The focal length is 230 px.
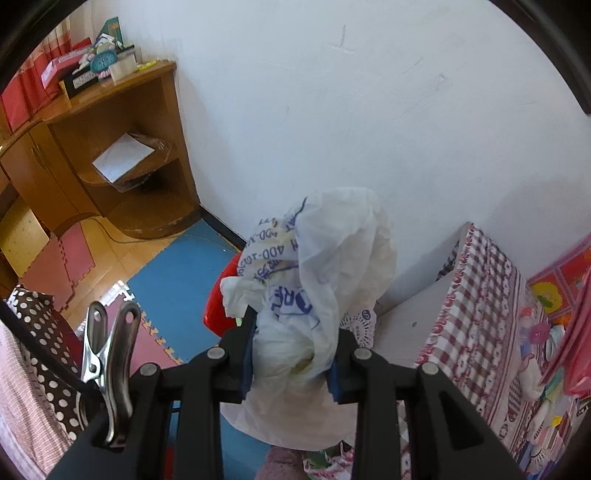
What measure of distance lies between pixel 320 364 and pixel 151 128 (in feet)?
3.163

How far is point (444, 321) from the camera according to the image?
0.193 metres

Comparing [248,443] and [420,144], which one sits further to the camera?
[248,443]

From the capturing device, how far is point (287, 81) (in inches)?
12.74

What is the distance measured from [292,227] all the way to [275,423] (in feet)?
0.301

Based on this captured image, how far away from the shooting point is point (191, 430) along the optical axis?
4.1cm

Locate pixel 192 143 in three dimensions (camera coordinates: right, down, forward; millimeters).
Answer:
(-330, -380, 678)

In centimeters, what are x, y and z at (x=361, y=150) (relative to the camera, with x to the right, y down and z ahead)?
(12.8, -17.5, 34.4)

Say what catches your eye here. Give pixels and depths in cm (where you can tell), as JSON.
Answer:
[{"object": "red bin", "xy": [218, 307]}, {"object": "checked cloth", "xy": [488, 303]}, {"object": "crumpled white plastic bag", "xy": [325, 266], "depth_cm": 8.3}, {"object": "wooden corner shelf", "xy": [166, 212], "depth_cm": 98.3}]

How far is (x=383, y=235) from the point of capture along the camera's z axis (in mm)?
101

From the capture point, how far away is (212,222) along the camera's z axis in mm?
1040

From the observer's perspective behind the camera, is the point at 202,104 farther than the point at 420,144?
Yes

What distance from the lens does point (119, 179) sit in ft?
2.076

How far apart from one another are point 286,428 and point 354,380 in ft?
0.165

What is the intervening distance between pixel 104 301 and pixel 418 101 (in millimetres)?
1321

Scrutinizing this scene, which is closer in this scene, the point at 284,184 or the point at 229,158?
the point at 284,184

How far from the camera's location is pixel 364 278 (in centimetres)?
9.8

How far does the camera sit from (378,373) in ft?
0.213
